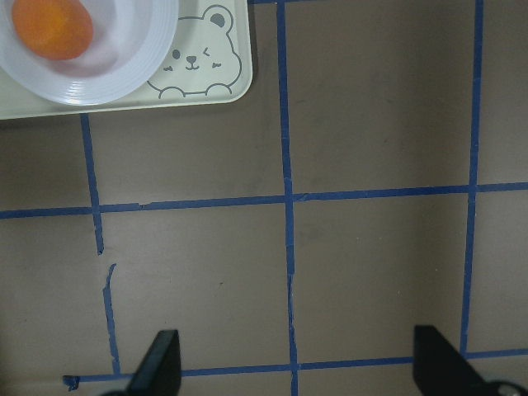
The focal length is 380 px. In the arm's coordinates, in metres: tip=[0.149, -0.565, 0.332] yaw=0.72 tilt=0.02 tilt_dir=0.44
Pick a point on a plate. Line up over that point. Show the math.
Plate: pixel (133, 61)
Where the gripper would land: (270, 212)
Error right in the image ~ -0.157 m
Error up in the image ~ 0.188 m
Image right, in the arm's axes = (cos(yaw), sin(yaw)) = (cos(0.72), sin(0.72)) = (0.752, 0.659)
Image up, in the arm's axes = (-sin(yaw), cos(yaw)) = (-0.659, 0.752)
Move = error right * image right + error up * image up = -0.157 * (0.752, 0.659) + 0.188 * (-0.659, 0.752) = (-0.242, 0.038) m
Goal = tip + move = (0.149, -0.565) + (-0.242, 0.038) = (-0.093, -0.527) m
Length of the move = sqrt((-0.242)**2 + 0.038**2) = 0.245 m
Lined up before moving (within 0.02 m)? 0.245 >= 0.02, so no
